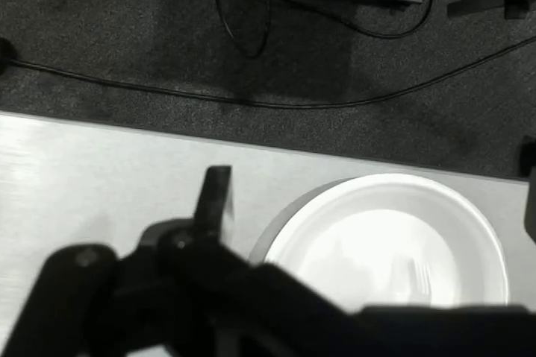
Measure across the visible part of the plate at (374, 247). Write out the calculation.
Actual size ≈ 21.6 cm
Opposite edges: (256, 245), (496, 236)
Apparent size = √((496 - 256)² + (245 - 236)²) = 240 px
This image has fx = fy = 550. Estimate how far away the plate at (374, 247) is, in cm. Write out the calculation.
Depth = focal length · actual size / apparent size = 550 · 21.6 / 240 = 49.5 cm
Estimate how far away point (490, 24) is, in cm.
135.7
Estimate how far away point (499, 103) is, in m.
1.37
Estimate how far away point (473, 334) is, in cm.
9.0
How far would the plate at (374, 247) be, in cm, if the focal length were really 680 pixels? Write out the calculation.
Depth = focal length · actual size / apparent size = 680 · 21.6 / 240 = 61.2 cm
